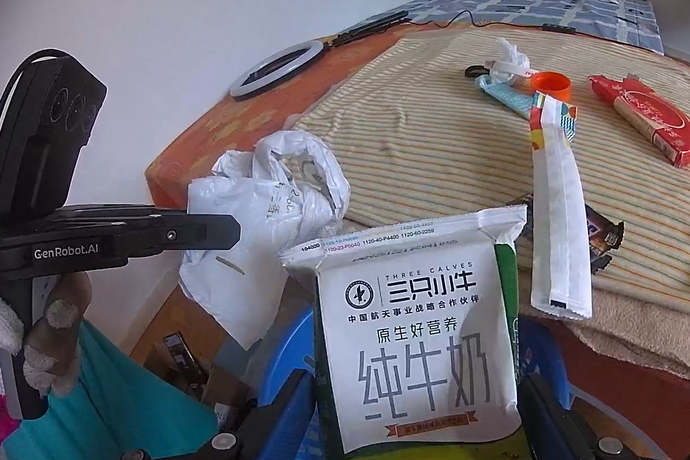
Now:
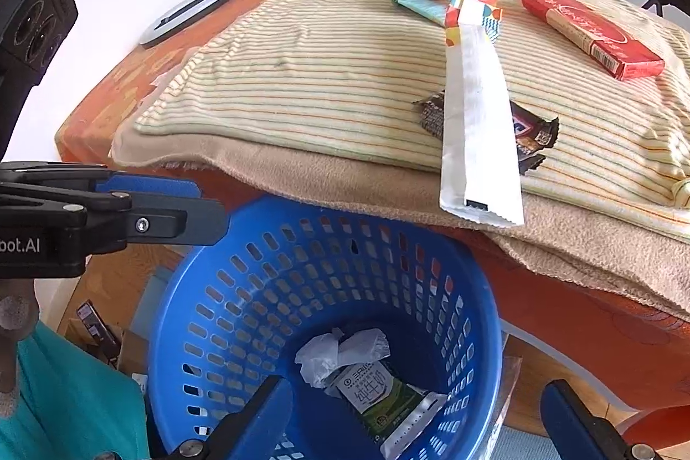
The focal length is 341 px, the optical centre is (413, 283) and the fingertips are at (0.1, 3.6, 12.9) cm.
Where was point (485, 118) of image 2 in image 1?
[566, 227]
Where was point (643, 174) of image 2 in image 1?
out of view
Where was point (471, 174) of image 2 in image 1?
[555, 279]
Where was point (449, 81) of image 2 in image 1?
[537, 188]
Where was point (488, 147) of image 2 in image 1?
[568, 254]
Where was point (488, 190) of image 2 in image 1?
[567, 292]
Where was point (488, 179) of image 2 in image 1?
[568, 283]
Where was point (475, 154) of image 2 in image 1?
[558, 261]
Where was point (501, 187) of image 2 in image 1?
[577, 288]
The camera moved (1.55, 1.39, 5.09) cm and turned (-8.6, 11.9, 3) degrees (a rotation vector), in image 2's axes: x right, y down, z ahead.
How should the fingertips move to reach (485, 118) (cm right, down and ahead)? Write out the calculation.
Same point in image 1: (566, 227)
Lens distortion: too large to triangulate
Depth ≈ 15.8 cm
Right of the camera ≈ 3.7 cm
Down from the camera ≈ -8.5 cm
From the fingertips = (right, down, depth) - fingertips = (3.7, -8.5, 15.8) - (0.1, 3.6, 12.9) = (3.6, -12.1, 2.9) cm
If I closed now, would that point be between the fingertips? no
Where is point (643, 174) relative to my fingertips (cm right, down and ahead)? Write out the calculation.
Same point in image 1: out of view, so can't triangulate
Depth ≈ 17.2 cm
Right of the camera ≈ 14.5 cm
Down from the camera ≈ -6.9 cm
From the fingertips = (right, down, depth) - fingertips = (14.5, -6.9, 17.2) - (0.1, 3.6, 12.9) = (14.4, -10.5, 4.3) cm
If I closed now, would that point be between the fingertips? no
